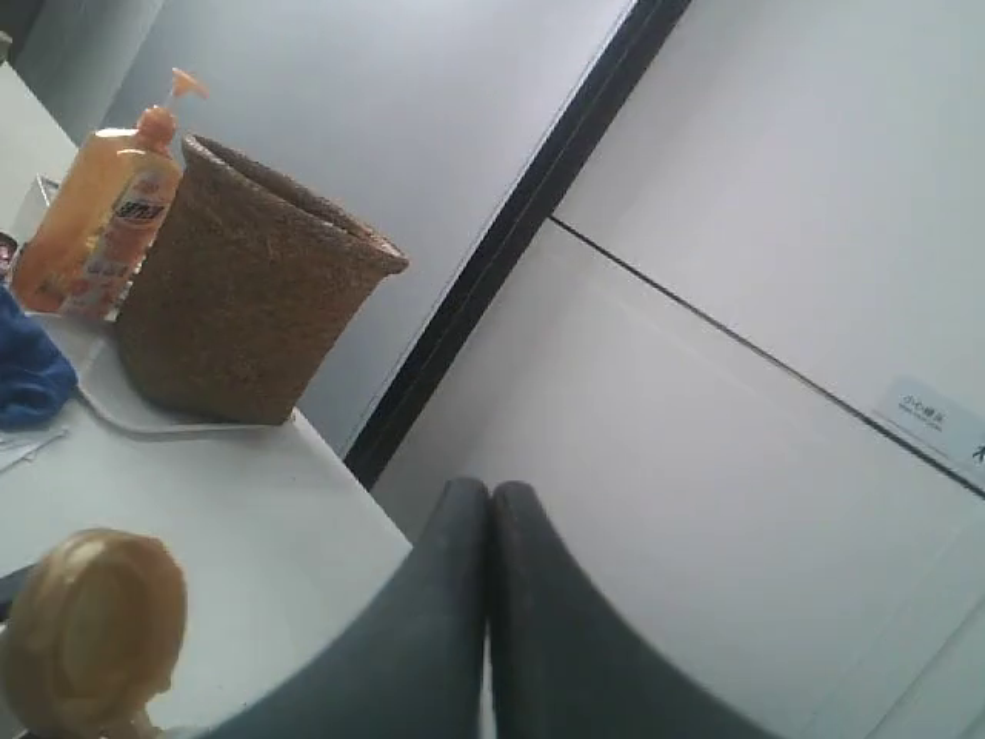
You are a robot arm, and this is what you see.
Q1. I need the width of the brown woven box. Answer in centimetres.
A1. Probably around 20.4 centimetres.

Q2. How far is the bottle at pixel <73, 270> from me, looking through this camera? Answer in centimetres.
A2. It's 79.5 centimetres away.

